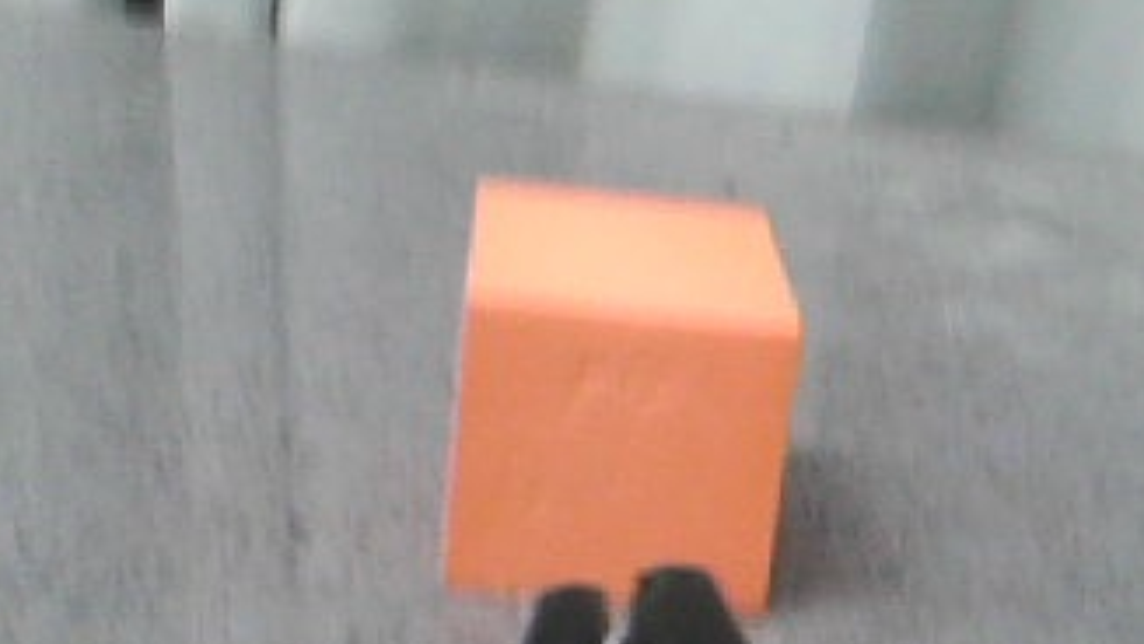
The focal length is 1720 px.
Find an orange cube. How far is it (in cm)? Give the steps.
Location: (634, 320)
Edges: (459, 381), (790, 409)
Apparent size = sqrt((790 - 459)**2 + (409 - 381)**2) = 332 px
Real size ~ 6.0 cm
Depth = focal length * real size / apparent size = 1720 * 6.0 / 332 = 31.1 cm
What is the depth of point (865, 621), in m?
0.332
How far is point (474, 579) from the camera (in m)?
0.325
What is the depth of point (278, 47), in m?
0.680
